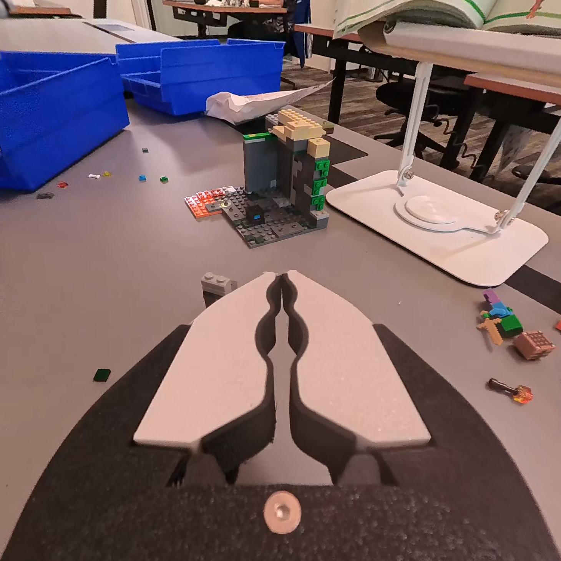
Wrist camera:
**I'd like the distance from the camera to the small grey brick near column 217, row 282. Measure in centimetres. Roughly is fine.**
18 centimetres, roughly.

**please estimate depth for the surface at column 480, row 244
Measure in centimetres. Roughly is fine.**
Approximately 34 centimetres.

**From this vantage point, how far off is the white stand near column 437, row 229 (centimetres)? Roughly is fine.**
It's roughly 35 centimetres from the lens.

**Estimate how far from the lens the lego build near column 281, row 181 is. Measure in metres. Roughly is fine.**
0.39 metres or so.

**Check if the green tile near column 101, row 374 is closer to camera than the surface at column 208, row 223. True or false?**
true

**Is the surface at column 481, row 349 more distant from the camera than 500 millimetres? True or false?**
false

